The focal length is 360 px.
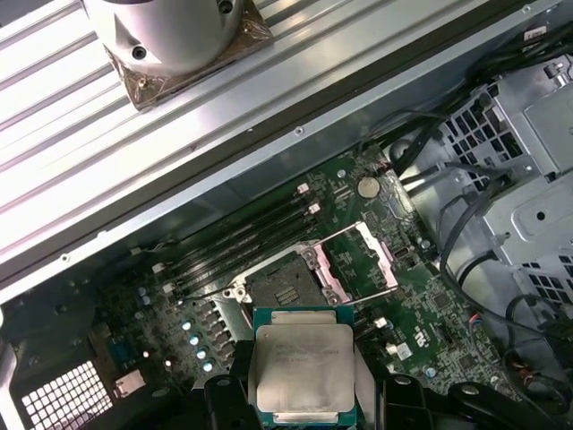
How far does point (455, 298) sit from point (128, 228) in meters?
0.282

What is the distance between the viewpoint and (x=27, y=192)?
36.3cm

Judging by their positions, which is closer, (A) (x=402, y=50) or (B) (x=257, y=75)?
(A) (x=402, y=50)

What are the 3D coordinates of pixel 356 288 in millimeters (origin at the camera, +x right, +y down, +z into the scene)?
(66, 63, 324)

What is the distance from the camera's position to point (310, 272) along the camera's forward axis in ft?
1.057

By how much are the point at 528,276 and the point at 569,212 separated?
0.104 metres

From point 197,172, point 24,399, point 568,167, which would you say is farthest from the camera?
point 568,167

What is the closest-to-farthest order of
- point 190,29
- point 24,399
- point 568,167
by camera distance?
1. point 24,399
2. point 568,167
3. point 190,29

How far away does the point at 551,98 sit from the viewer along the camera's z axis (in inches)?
9.88

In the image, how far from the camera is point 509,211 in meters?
0.246

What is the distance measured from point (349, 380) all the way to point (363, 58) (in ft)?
1.038

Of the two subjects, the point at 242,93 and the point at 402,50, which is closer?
the point at 402,50

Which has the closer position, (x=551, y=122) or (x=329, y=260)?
(x=551, y=122)

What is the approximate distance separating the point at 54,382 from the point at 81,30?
347 millimetres

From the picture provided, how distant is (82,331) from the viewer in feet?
0.885

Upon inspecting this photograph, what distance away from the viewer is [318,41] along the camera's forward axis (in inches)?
14.49

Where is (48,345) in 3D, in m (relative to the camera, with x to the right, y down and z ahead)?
(-0.155, 0.083, 0.231)

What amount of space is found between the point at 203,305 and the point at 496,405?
25.9cm

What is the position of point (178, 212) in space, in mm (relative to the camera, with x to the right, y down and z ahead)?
(-73, -4, 246)

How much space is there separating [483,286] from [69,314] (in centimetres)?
35.3

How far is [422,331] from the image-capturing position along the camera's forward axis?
1.051ft

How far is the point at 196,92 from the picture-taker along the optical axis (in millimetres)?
367

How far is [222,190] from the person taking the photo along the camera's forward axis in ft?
0.790
